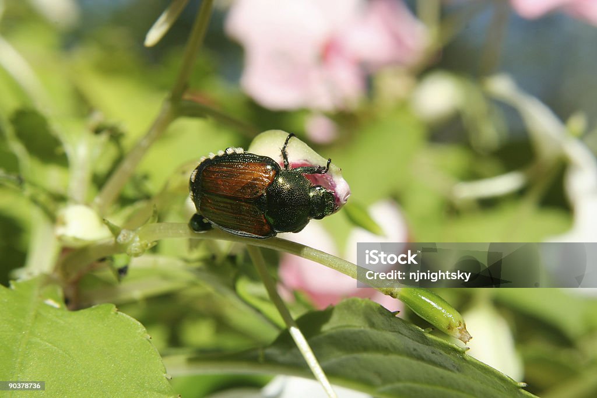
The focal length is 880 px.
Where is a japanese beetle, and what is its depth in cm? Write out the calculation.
Position in the image: (256, 194)
Endpoints: (190, 191), (333, 198)
Size in the image = sqrt((333 - 190)^2 + (198 - 191)^2) = 143 px
Physical size ≈ 1.1 cm
Depth = focal length * physical size / size in the image = 880 * 1.1 / 143 = 6.8 cm
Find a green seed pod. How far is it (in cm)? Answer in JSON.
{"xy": [432, 310], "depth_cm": 6.4}
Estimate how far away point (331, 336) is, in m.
0.075
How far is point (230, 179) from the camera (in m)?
0.071
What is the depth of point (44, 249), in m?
0.090
